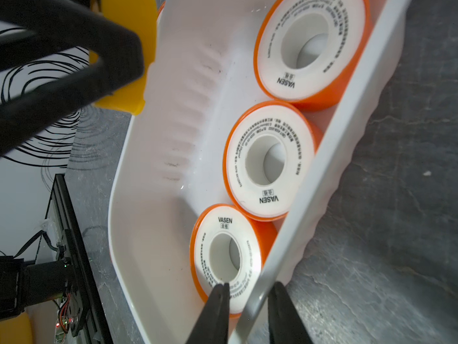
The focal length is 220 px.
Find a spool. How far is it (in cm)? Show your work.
Location: (231, 241)
Opposite edges: (204, 301), (243, 214)
Apparent size = √((243 − 204)² + (301 − 214)²) = 95 px
Real size ≈ 6.8 cm
Depth = focal length × real size / apparent size = 220 × 6.8 / 95 = 15.7 cm
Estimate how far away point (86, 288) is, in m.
0.380
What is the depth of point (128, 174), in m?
0.181
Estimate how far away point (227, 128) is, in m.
0.193
